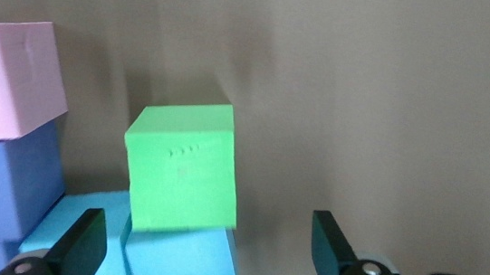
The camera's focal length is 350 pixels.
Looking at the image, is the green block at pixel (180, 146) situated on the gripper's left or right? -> Looks like left.
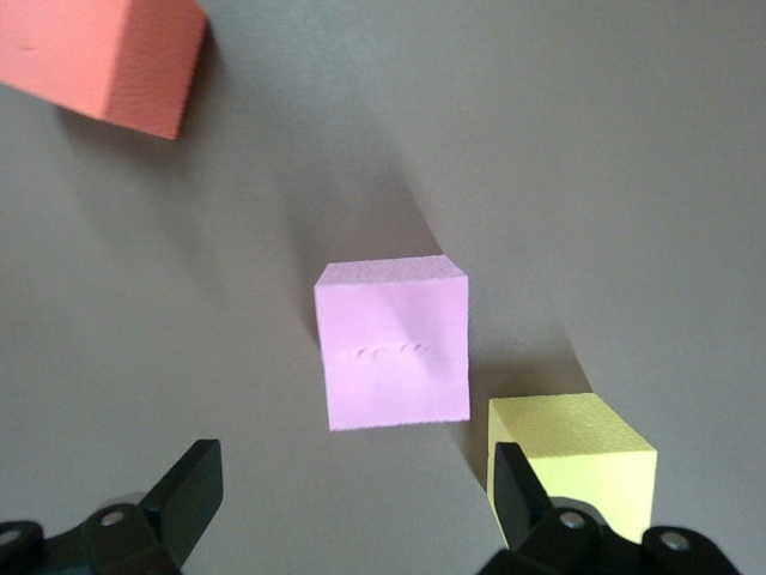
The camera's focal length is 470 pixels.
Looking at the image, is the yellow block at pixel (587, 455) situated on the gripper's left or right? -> Looks like right.
